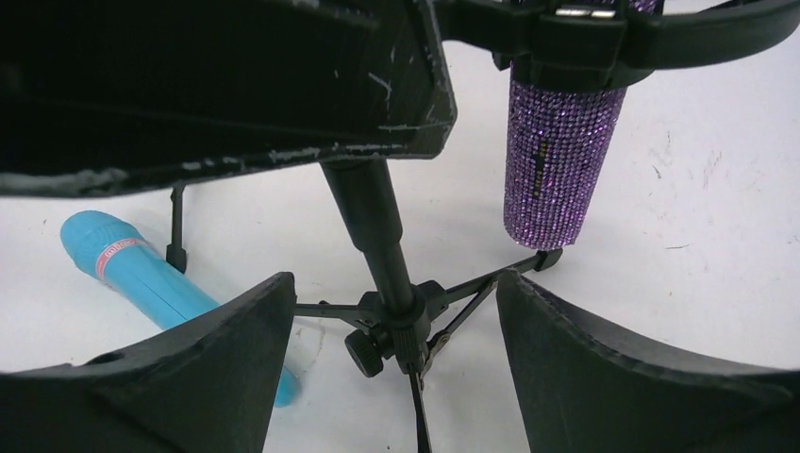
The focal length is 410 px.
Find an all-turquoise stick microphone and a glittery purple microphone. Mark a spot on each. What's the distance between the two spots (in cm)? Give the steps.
All-turquoise stick microphone: at (109, 250), depth ≈ 28.0 cm
Glittery purple microphone: at (562, 123), depth ≈ 12.8 cm
Gap in the image plane ≈ 25.7 cm
Depth gap = 28.0 − 12.8 = 15.2 cm
Distance = √(gap in the image plane² + depth gap²) = √(25.7² + 15.2²) = 29.9 cm
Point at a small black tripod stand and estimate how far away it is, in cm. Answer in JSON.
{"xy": [395, 311], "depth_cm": 16.9}
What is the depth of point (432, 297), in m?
0.185
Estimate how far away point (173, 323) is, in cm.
24.2
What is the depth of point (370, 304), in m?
0.182
